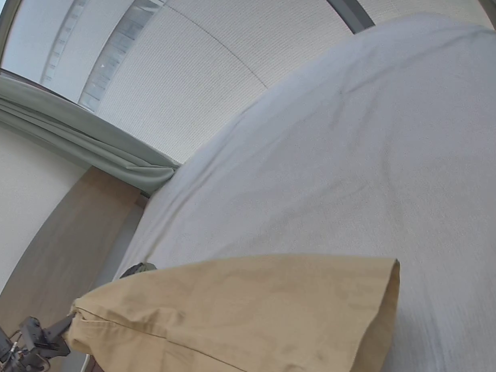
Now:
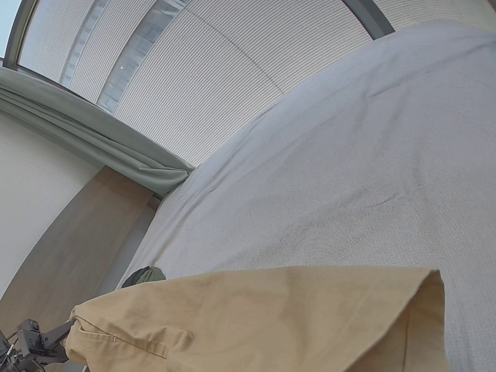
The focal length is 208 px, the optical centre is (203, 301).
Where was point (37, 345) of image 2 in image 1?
[40, 339]
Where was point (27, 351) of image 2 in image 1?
[32, 345]
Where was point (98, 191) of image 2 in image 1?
[86, 192]
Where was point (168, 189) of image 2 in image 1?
[155, 186]
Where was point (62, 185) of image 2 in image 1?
[50, 187]
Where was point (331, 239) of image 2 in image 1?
[310, 227]
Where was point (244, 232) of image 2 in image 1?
[233, 225]
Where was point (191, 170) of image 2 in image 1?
[177, 167]
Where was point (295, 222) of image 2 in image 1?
[278, 213]
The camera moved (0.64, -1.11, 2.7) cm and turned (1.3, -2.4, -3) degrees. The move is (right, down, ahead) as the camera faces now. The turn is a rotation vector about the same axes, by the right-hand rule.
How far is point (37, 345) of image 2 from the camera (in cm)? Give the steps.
Same point in image 1: (40, 339)
Lens distortion: too large to triangulate
Estimated depth ≈ 29.4 cm
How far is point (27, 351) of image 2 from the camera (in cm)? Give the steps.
Same point in image 1: (32, 345)
Lens distortion: too large to triangulate
Estimated depth ≈ 27.0 cm
